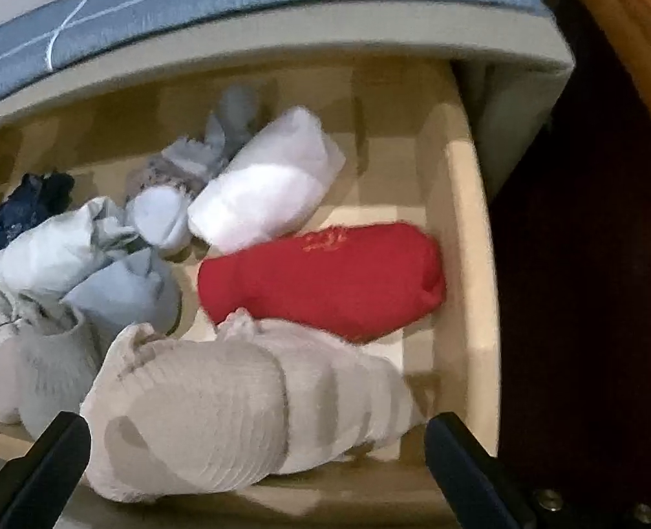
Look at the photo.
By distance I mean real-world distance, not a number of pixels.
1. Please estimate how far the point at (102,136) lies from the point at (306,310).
0.218 m
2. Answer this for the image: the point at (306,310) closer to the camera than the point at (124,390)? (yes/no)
no
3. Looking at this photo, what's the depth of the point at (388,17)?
0.120 m
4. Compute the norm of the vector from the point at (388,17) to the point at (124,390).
0.157 m
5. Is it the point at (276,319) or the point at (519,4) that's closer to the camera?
the point at (519,4)
